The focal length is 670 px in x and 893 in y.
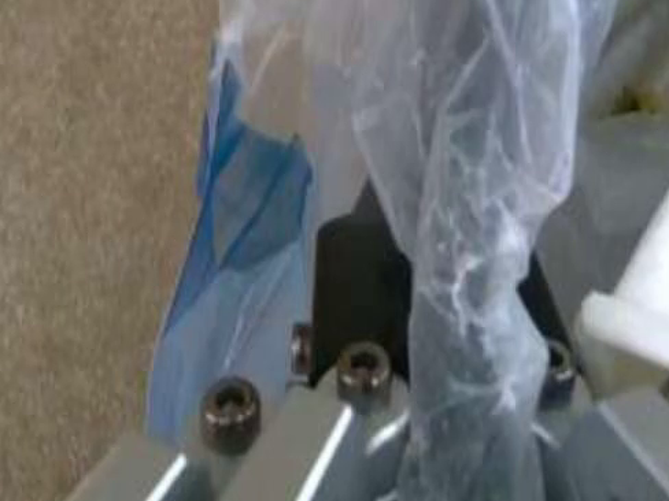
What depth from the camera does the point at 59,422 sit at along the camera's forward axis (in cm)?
35.8

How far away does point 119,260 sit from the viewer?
1.289ft

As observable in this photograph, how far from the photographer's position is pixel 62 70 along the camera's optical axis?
0.426m

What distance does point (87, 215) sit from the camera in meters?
0.398

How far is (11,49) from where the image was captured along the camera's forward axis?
0.425 metres

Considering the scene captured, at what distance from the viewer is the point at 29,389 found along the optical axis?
1.186 ft

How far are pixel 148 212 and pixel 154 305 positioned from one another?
0.149ft

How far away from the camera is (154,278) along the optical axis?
1.289ft

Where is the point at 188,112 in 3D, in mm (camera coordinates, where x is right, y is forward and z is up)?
(-96, 433, 68)

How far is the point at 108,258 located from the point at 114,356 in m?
0.046

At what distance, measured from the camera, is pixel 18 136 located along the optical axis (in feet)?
1.335

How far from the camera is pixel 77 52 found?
0.433 metres

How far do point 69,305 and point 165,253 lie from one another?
5.7cm

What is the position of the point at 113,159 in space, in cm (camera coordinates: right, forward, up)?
(-13.8, 41.3, 4.3)

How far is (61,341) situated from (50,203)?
0.066m

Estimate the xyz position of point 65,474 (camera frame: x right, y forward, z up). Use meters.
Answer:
(-0.140, 0.351, -0.087)
